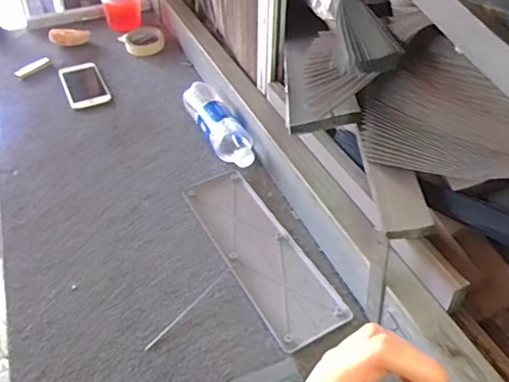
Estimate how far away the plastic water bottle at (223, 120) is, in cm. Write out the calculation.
Edges: (192, 83), (248, 167)
Actual size ≈ 17.4 cm
Apparent size = √((248 − 192)² + (167 − 83)²) = 101 px
Focal length ≈ 490 px
Depth = focal length × actual size ÷ apparent size = 490 × 17.4 ÷ 101 = 84.4 cm
